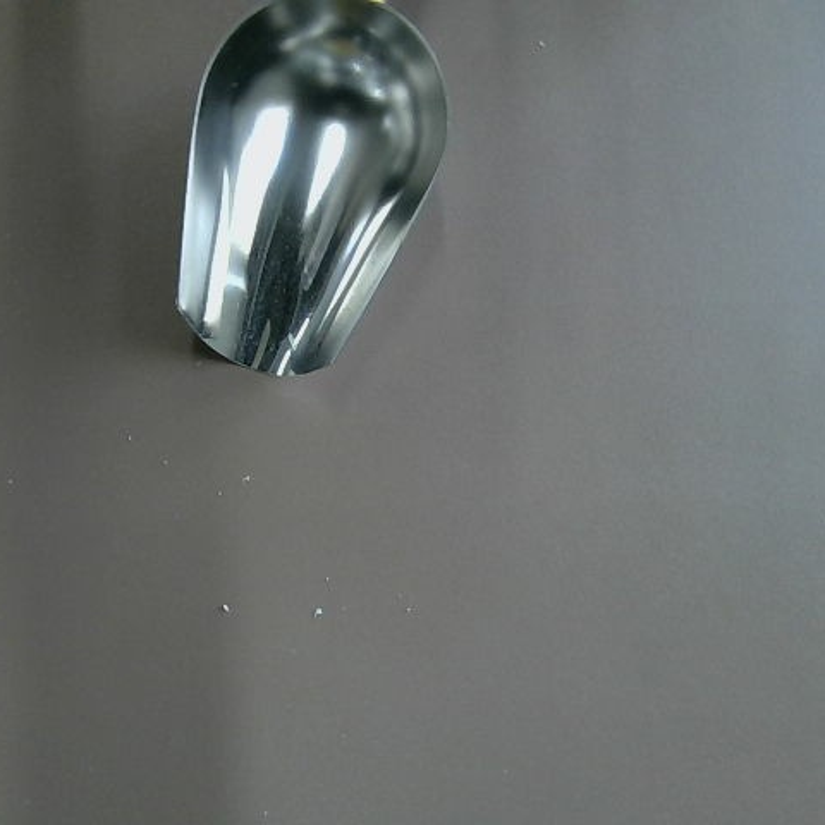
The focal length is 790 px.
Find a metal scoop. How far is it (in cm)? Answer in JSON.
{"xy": [320, 129], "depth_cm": 31.8}
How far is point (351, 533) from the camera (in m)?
0.339
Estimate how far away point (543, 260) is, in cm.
34.3
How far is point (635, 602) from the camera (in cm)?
33.8
